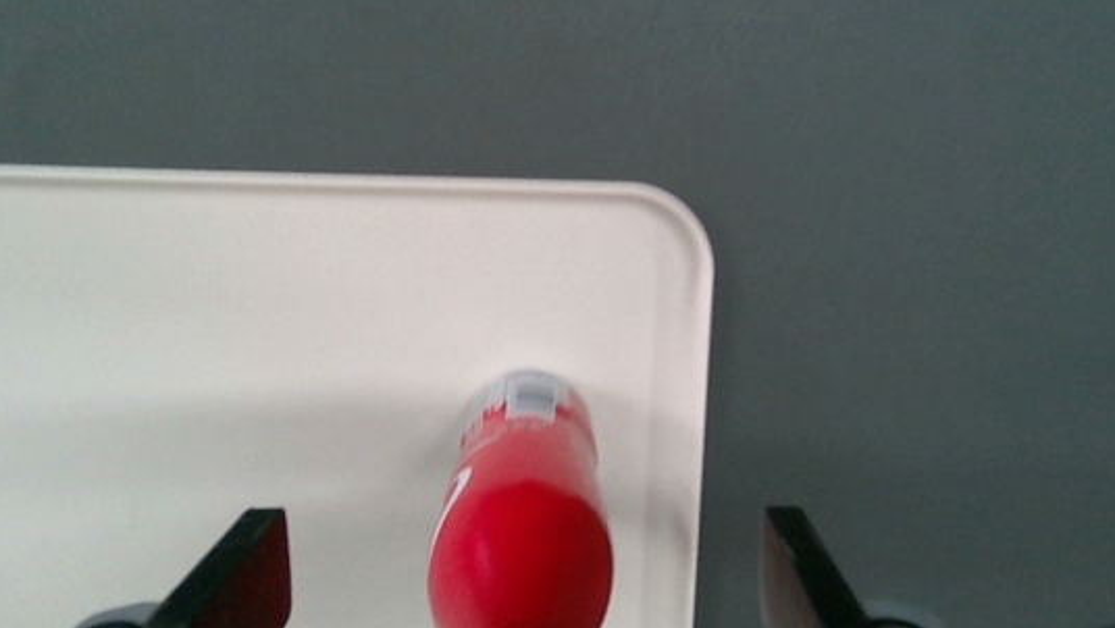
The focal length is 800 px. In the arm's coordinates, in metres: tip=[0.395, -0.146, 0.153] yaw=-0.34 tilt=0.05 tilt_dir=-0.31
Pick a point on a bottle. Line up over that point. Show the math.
Bottle: pixel (523, 552)
Going straight down, the gripper lands at: (523, 338)
Offset right in the image ≈ 0.001 m
Offset up in the image ≈ -0.018 m
Image right, in the arm's axes = (cos(yaw), sin(yaw)) = (cos(-0.34), sin(-0.34)) = (0.943, -0.333)
Image up, in the arm's axes = (-sin(yaw), cos(yaw)) = (0.333, 0.943)
Move = offset right × image right + offset up × image up = 0.001 × (0.943, -0.333) + (-0.018) × (0.333, 0.943) = (-0.005, -0.017) m
Target = tip + move = (0.395, -0.146) + (-0.005, -0.017) = (0.390, -0.163) m
Distance to move = √((-0.005)² + (-0.017)²) = 0.018 m
Lined up before the move (within 0.02 m)? 0.018 < 0.02, so yes
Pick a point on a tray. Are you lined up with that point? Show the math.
Tray: pixel (138, 358)
Going straight down, the gripper lands at: (523, 338)
Offset right in the image ≈ -0.144 m
Offset up in the image ≈ -0.004 m
Image right, in the arm's axes = (cos(yaw), sin(yaw)) = (cos(-0.34), sin(-0.34)) = (0.943, -0.333)
Image up, in the arm's axes = (-sin(yaw), cos(yaw)) = (0.333, 0.943)
Move = offset right × image right + offset up × image up = -0.144 × (0.943, -0.333) + (-0.004) × (0.333, 0.943) = (-0.137, 0.044) m
Target = tip + move = (0.395, -0.146) + (-0.137, 0.044) = (0.258, -0.102) m
Distance to move = √((-0.137)² + 0.044²) = 0.144 m
Lined up (within 0.02 m)? 0.144 ≥ 0.02, so no
